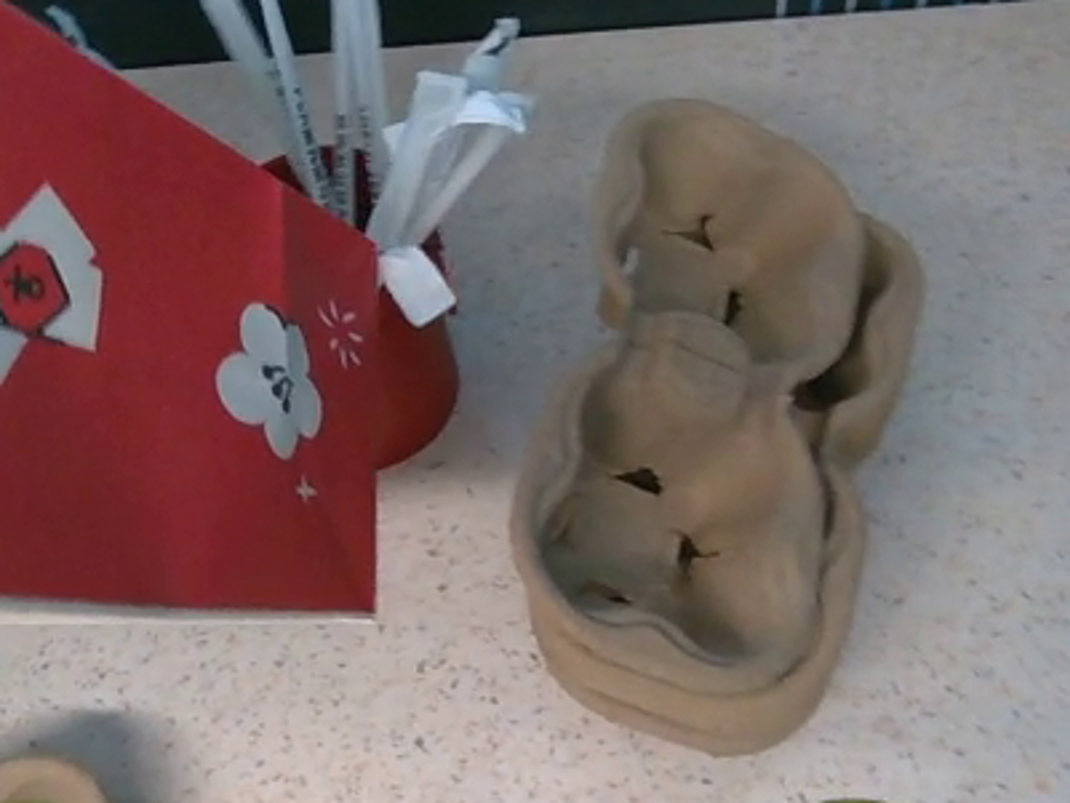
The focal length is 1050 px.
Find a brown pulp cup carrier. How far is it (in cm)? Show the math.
Pixel: (689, 518)
Edges: (638, 728), (792, 145)
Size in the image = sqrt((792 - 638)**2 + (728 - 145)**2) = 603 px
Actual size ~ 22.3 cm
Distance from the camera = focal length * actual size / size in the image = 1050 * 22.3 / 603 = 38.8 cm
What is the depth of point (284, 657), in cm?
45.6
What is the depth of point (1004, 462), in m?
0.438
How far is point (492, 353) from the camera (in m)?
0.511
